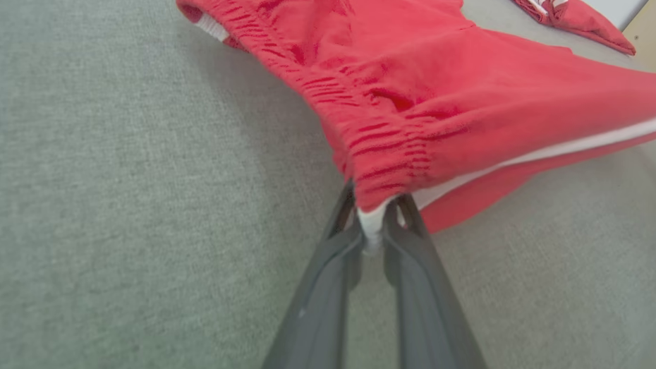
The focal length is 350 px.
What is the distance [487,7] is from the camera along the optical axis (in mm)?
390

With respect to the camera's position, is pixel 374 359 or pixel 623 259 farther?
pixel 623 259

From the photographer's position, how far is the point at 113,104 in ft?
0.545

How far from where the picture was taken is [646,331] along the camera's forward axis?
0.564 feet

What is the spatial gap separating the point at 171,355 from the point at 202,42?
165 mm

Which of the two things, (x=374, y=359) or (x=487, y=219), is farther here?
(x=487, y=219)

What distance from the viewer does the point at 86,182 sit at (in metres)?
0.143

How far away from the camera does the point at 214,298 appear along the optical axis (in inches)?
5.19

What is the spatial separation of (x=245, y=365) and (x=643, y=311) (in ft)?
0.733

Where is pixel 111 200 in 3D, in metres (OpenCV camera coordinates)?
(-0.084, 0.006, 0.142)

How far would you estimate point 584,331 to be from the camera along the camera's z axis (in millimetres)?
163

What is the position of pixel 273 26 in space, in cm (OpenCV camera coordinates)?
(-2.8, -8.2, 17.8)

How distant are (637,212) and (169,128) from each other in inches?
12.14

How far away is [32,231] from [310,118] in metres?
0.124

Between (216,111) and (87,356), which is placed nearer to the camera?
(87,356)

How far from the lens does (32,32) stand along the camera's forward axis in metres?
0.182

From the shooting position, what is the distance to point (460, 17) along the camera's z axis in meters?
0.306
